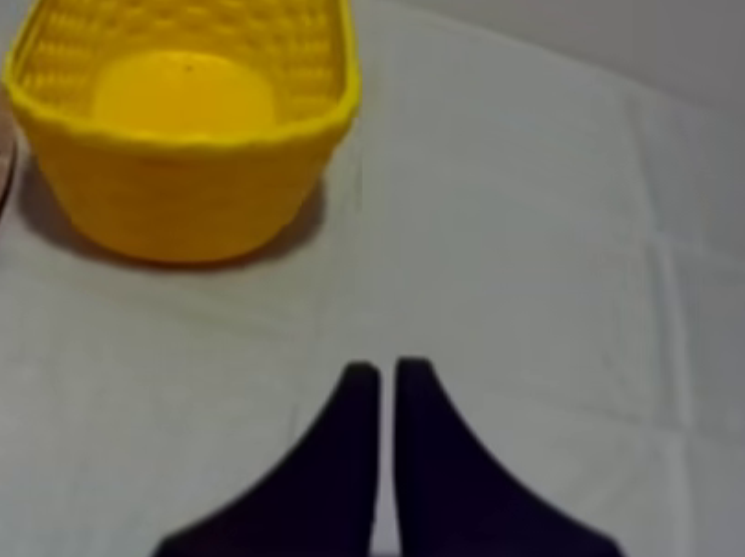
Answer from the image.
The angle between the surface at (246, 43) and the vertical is 14°.
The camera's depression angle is 50°.
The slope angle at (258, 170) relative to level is 81°.
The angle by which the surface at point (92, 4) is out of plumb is 12°.
